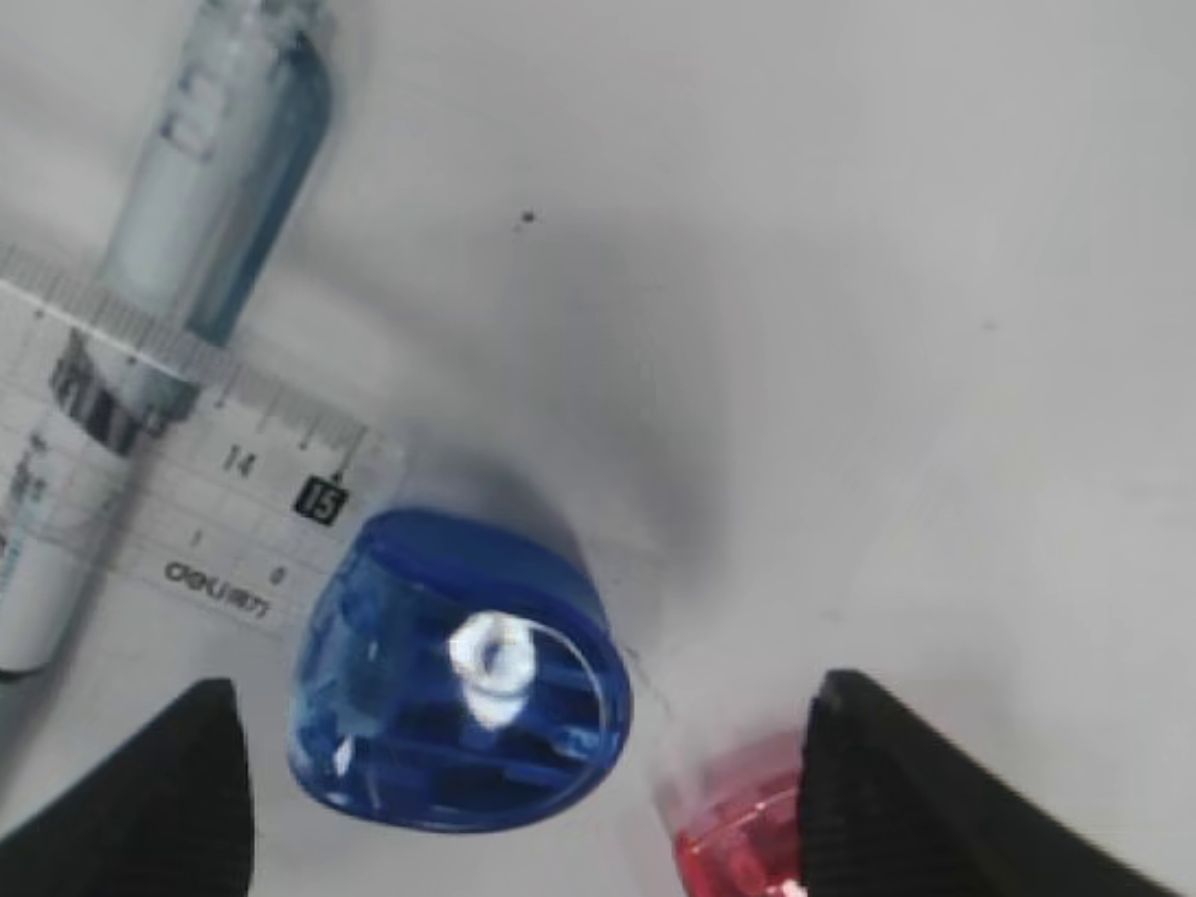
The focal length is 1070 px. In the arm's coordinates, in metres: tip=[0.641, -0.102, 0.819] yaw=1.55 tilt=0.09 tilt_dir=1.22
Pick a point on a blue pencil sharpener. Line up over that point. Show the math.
Blue pencil sharpener: pixel (464, 691)
Where the gripper would land: (514, 661)
Gap right in the picture ≈ -0.006 m
Gap up in the picture ≈ -0.005 m
Picture right, in the arm's axes = (cos(yaw), sin(yaw)) = (cos(1.55), sin(1.55)) = (0.021, 1.000)
Picture up, in the arm's axes = (-sin(yaw), cos(yaw)) = (-1.000, 0.021)
Move = gap right · picture right + gap up · picture up = -0.006 · (0.021, 1.000) + (-0.005) · (-1.000, 0.021) = (0.005, -0.006) m
New position = tip + move = (0.641, -0.102) + (0.005, -0.006) = (0.646, -0.108) m
Length of the move = √(0.005² + (-0.006)²) = 0.008 m
Already lined up (within 0.02 m)? 0.008 < 0.02, so yes
